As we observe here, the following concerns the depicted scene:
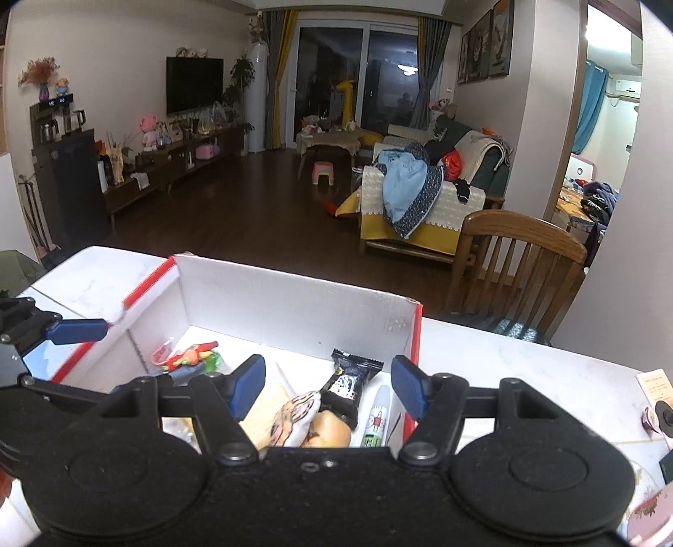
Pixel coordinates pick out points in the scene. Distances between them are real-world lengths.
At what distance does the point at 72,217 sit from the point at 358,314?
2.362 meters

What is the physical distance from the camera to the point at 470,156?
158.3 cm

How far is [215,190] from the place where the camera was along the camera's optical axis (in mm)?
2857

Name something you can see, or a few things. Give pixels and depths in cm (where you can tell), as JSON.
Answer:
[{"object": "yellow giraffe toy", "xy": [347, 99], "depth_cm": 380.5}, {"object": "wooden dining chair", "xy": [517, 261]}, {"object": "wall-mounted television", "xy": [194, 84], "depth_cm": 285.1}, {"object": "sofa", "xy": [438, 198], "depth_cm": 155.8}, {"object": "low tea table", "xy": [330, 141], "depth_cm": 296.5}, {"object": "small pink stool", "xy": [324, 171], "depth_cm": 311.9}]

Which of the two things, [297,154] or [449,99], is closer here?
[449,99]

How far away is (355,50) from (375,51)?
0.290 metres

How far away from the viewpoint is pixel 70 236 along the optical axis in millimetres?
1660

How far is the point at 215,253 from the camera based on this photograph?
1.929 meters

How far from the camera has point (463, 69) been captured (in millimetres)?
2748

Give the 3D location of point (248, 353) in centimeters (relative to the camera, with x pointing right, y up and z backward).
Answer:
(-9.6, -7.8, -35.6)

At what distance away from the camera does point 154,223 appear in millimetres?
2234

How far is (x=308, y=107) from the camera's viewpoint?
4107mm

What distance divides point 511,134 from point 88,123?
3136mm

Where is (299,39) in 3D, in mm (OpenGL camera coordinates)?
(-451, 3597, -3498)

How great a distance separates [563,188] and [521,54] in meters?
2.653

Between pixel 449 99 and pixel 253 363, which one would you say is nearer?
pixel 253 363

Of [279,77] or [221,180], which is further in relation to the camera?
[279,77]

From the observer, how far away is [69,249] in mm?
1699
